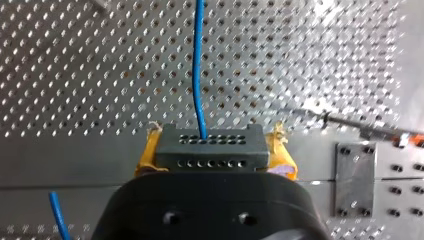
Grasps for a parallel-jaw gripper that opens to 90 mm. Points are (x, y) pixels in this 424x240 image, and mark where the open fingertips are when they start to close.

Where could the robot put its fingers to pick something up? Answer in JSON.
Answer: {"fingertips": [[342, 138], [350, 106]]}

